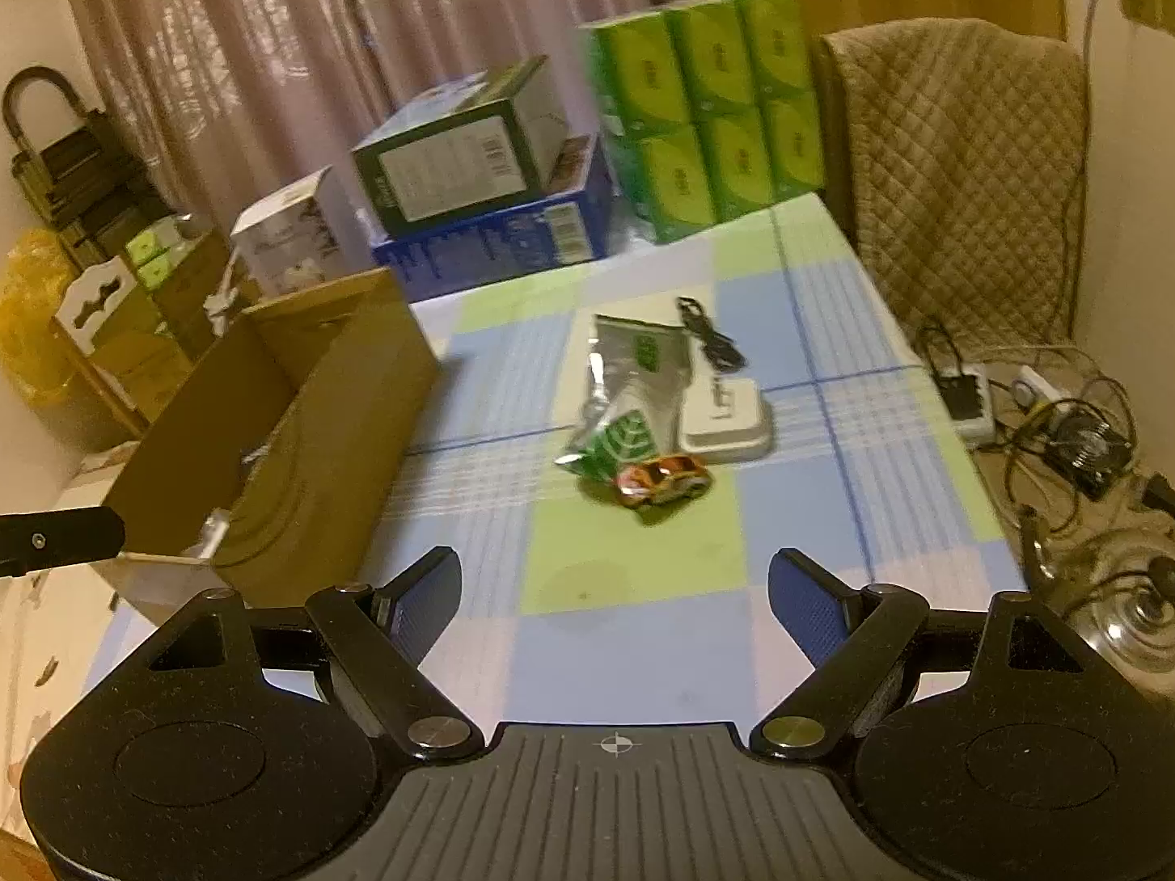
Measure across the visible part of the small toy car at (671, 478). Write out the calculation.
True size ~ 6.4 cm
Edges: (617, 489), (707, 471)
Apparent size = sqrt((707 - 617)**2 + (489 - 471)**2) = 92 px
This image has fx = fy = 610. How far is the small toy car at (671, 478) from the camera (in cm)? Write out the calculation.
Distance from the camera = focal length * true size / apparent size = 610 * 6.4 / 92 = 42.4 cm
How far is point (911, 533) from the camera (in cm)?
34.3
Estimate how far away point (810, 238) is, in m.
0.624
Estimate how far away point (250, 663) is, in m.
0.062
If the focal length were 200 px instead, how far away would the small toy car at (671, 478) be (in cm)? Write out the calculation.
Distance from the camera = focal length * true size / apparent size = 200 * 6.4 / 92 = 13.9 cm
